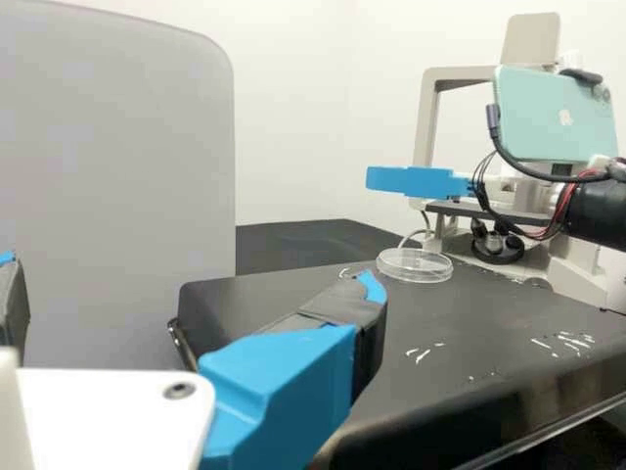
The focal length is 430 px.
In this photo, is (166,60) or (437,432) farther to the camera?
(166,60)

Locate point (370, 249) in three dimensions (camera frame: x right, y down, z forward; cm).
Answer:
(15.3, 3.3, 112.4)

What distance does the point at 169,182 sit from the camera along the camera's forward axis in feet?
1.52

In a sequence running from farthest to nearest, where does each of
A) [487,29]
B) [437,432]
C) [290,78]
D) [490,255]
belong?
1. [290,78]
2. [487,29]
3. [490,255]
4. [437,432]

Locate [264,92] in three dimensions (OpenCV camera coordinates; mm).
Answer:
(-138, -429, 1307)

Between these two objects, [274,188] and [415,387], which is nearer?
[415,387]

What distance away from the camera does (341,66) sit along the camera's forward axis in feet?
4.71

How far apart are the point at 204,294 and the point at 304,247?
704mm

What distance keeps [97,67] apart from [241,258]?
63.9 centimetres

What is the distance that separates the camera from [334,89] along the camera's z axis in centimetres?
143.5

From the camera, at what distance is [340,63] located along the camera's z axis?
1431 millimetres

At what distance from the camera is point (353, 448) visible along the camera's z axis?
23.9cm

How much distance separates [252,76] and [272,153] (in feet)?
0.74

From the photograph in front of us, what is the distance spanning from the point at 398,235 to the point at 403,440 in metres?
1.06

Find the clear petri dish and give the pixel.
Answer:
(416, 262)

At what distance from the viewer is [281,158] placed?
138.1 centimetres

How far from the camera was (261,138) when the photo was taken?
1.33m

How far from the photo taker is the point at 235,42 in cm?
123.5
